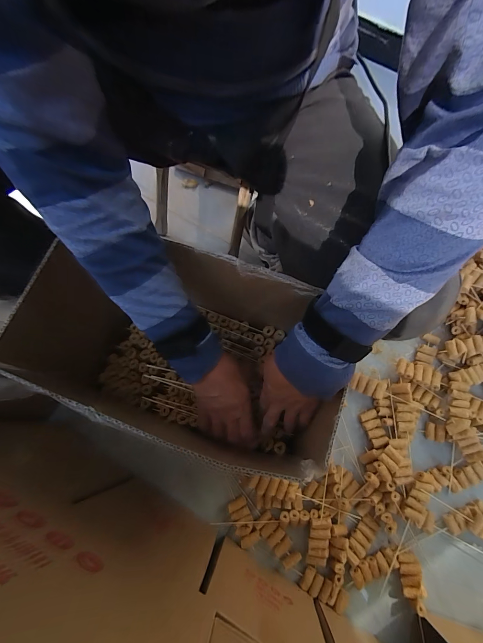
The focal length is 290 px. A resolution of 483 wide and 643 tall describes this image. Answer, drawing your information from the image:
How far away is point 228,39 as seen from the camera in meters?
0.290

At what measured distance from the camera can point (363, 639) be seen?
1.357 feet

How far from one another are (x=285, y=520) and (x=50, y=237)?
0.640m

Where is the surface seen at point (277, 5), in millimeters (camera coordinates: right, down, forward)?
(34, -259, 275)

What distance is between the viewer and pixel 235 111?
0.358 metres

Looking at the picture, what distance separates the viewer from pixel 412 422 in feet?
1.806

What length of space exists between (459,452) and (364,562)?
0.940 feet

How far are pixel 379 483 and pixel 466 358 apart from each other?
1.095 ft

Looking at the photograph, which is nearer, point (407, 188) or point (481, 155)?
point (481, 155)

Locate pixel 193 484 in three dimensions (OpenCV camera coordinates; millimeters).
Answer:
(-94, 331, 560)

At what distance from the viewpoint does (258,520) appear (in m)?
0.517

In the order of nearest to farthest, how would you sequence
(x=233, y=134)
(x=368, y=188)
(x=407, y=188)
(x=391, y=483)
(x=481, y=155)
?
(x=481, y=155), (x=407, y=188), (x=368, y=188), (x=233, y=134), (x=391, y=483)

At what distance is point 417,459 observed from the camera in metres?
0.565

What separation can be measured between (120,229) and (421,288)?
27.1cm

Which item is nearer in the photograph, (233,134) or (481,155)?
(481,155)

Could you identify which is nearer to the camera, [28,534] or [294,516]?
[28,534]

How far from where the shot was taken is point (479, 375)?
571mm

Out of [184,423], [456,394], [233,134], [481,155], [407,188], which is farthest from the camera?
[456,394]

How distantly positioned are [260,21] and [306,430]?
1.364 feet

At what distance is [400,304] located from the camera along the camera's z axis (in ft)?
0.766

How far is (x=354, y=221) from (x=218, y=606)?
0.532m

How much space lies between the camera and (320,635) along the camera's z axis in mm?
370

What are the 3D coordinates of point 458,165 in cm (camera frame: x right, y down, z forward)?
(13.4, -9.4, 17.9)
